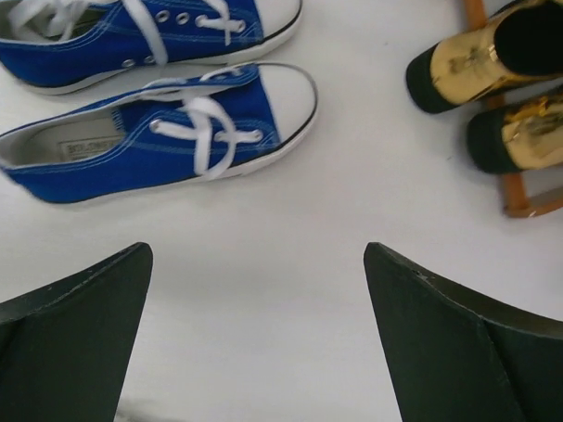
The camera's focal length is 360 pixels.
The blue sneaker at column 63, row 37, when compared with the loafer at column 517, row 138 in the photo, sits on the left.
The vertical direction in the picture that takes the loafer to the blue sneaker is up.
